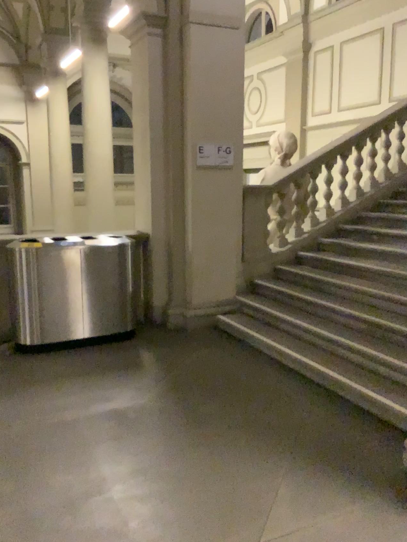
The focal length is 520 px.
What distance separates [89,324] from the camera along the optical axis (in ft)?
16.2

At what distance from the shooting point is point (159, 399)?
12.2 ft

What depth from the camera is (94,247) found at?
190 inches

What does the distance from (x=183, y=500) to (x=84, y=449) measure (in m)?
0.77

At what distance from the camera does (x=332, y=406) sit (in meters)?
3.59

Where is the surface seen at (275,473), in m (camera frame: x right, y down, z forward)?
(0.38, 1.08, 2.76)

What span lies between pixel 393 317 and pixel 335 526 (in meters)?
2.32

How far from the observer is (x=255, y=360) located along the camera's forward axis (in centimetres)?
453

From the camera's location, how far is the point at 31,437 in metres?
3.16

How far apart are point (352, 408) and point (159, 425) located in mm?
1333

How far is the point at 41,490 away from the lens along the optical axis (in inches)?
103

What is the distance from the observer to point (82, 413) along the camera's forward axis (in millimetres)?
3492

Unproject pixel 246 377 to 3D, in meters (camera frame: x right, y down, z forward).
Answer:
(0.34, 0.86, 4.14)

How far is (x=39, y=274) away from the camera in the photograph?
183 inches

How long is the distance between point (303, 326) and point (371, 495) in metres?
2.25

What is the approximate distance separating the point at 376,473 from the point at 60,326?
312cm

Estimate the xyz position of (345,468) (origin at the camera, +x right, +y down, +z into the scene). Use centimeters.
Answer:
(77, 108, 281)
